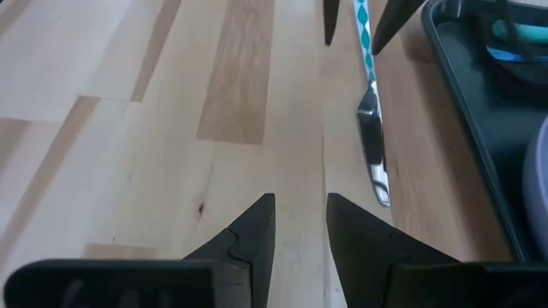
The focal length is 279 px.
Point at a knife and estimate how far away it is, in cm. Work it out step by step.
Position in the image: (370, 111)
Opposite edges: (359, 104), (380, 102)
Size in pixels = √((380 - 359)² + (104 - 102)²) = 21 px
Actual size ≈ 1.8 cm
Distance from the camera = focal length × actual size / size in pixels = 279 × 1.8 / 21 = 23.9 cm
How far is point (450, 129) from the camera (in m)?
0.222
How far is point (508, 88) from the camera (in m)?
0.252
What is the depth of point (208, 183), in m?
0.171
